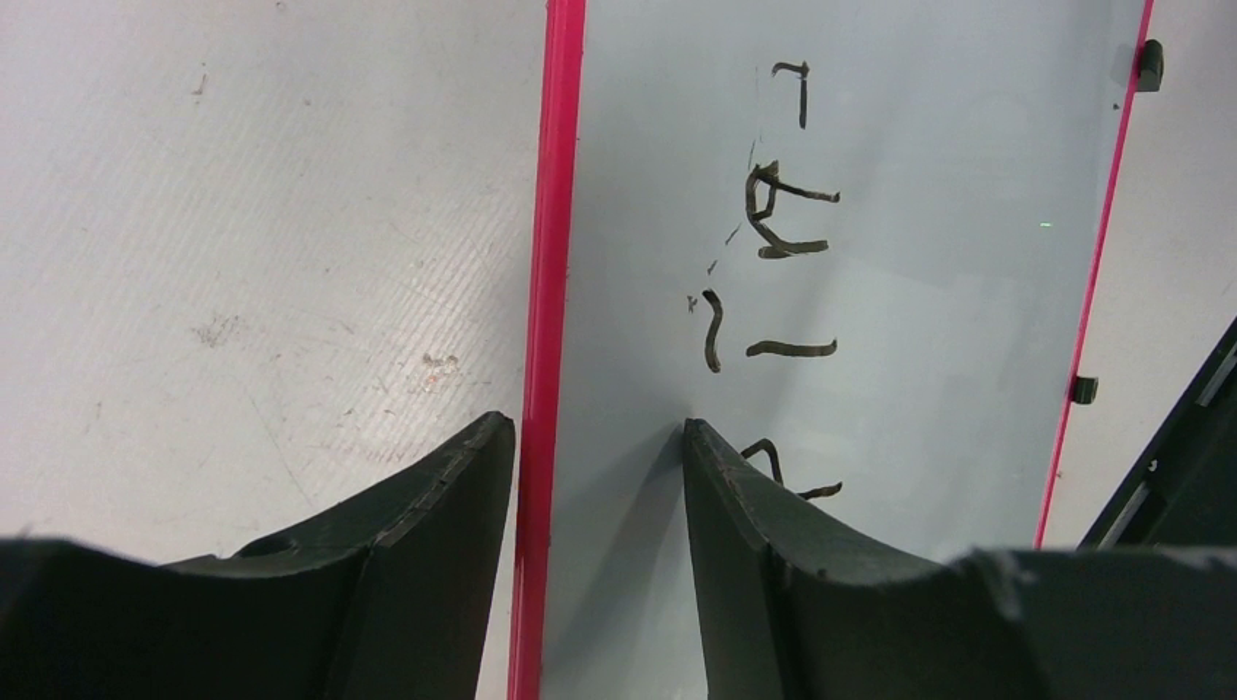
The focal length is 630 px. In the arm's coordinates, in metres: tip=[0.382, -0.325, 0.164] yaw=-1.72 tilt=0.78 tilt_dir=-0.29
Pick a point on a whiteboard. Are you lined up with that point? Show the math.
Whiteboard: at (967, 91)
Where the gripper would land, going straight down: (593, 429)
Gap right in the image ≈ 0.124 m
Gap up in the image ≈ 0.096 m
Image right, in the arm's axes = (cos(yaw), sin(yaw)) = (cos(-1.72), sin(-1.72)) = (-0.149, -0.989)
Image up, in the arm's axes = (-sin(yaw), cos(yaw)) = (0.989, -0.149)
Move = gap right · image right + gap up · image up = 0.124 · (-0.149, -0.989) + 0.096 · (0.989, -0.149) = (0.076, -0.137) m
New position = tip + move = (0.382, -0.325) + (0.076, -0.137) = (0.458, -0.462) m
Distance to move = √(0.076² + (-0.137)²) = 0.157 m
Lined up (within 0.02 m)? 0.157 ≥ 0.02, so no
